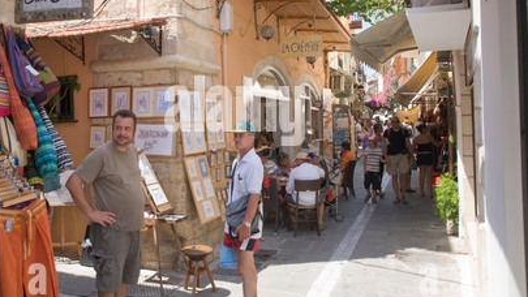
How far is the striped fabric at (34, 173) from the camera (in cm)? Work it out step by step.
Edges: (27, 152), (39, 190)
True size: about 34.7 cm
Size in pixels = sqrt((39 - 27)^2 + (190 - 152)^2) = 40 px
Focal length: about 470 px
Distance from the camera = focal length * true size / size in pixels = 470 * 34.7 / 40 = 407.7 cm
